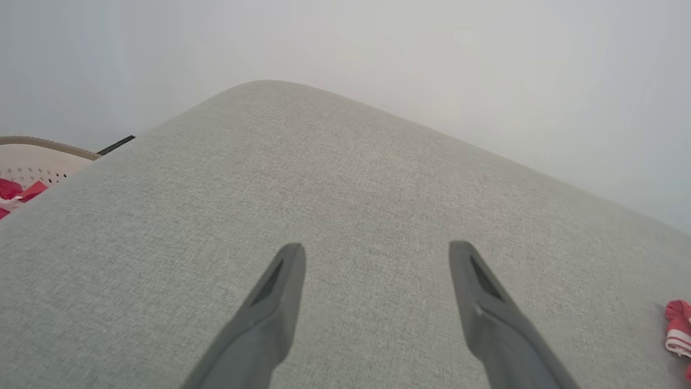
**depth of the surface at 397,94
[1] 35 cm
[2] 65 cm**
[2]

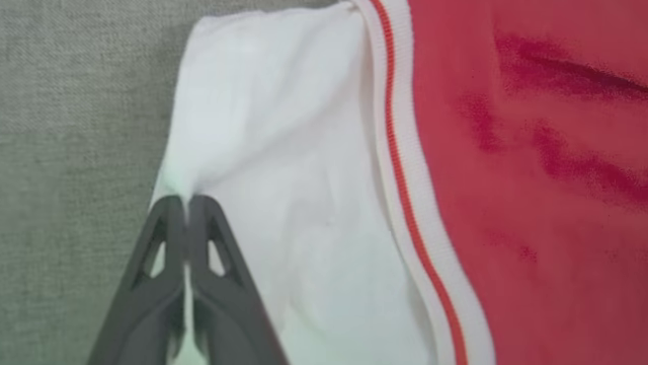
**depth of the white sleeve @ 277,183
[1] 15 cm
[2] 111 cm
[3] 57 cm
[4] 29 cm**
[1]

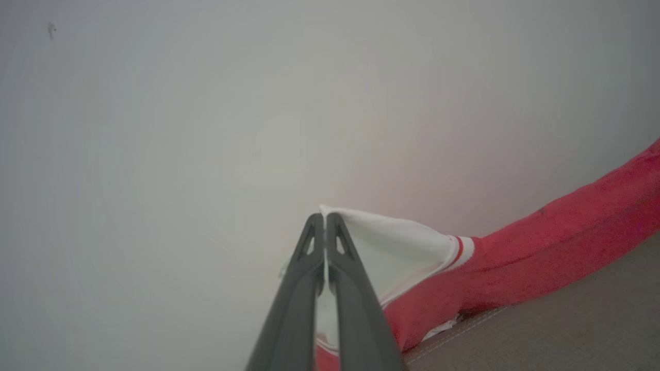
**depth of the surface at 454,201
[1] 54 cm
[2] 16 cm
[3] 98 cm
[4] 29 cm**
[4]

